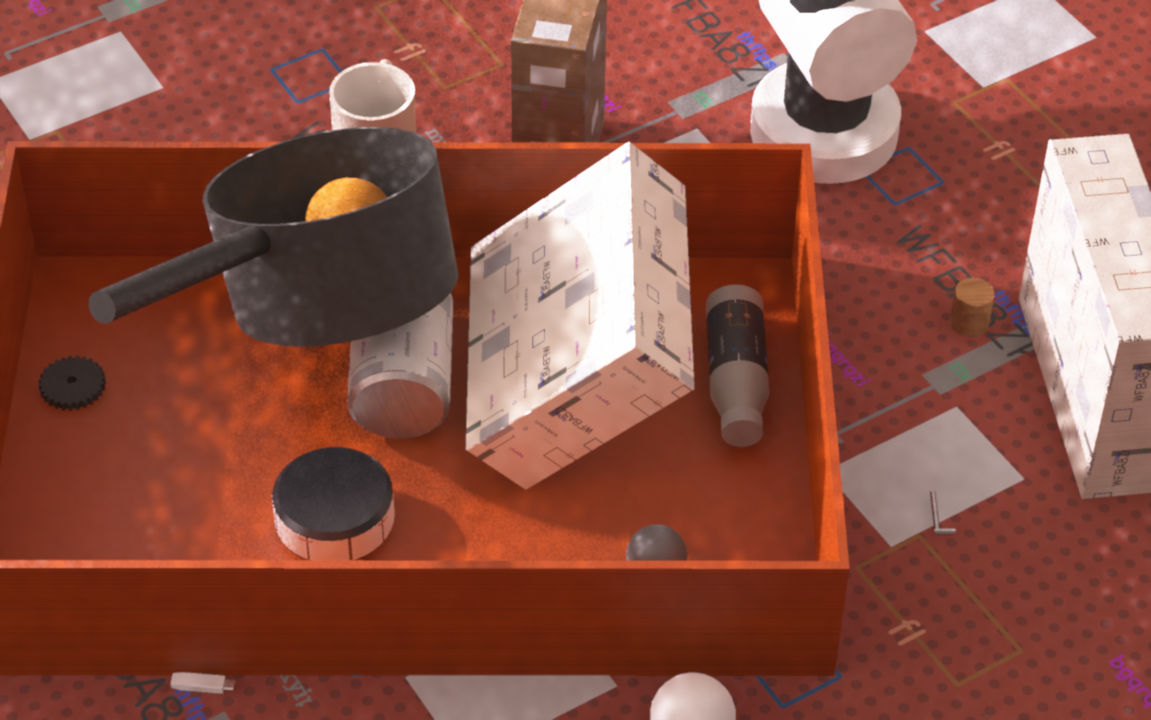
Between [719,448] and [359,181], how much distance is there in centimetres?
32.8

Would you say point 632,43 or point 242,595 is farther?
point 632,43

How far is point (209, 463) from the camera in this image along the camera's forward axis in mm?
1990

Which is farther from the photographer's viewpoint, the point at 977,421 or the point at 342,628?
the point at 977,421

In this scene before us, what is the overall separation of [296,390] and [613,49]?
454 mm

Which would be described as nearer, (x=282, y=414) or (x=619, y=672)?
(x=619, y=672)

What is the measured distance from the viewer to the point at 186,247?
83.48 inches

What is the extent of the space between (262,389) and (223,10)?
1.427 feet

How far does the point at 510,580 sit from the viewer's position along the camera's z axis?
1792 millimetres

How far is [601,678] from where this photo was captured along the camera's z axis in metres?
1.870

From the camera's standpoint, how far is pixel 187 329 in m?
2.077

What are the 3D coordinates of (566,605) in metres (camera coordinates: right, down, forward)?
(-0.006, 0.162, 1.812)

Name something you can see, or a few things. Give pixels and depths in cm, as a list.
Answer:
- pot (316, 259): 188.9 cm
- hex key (936, 517): 196.2 cm

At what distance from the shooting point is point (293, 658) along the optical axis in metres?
1.854

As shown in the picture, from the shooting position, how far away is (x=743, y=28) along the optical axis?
7.603 feet

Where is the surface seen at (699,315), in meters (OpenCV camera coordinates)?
(0.095, -0.034, 2.092)

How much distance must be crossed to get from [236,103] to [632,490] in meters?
0.518

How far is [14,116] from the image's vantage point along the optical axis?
2.236m
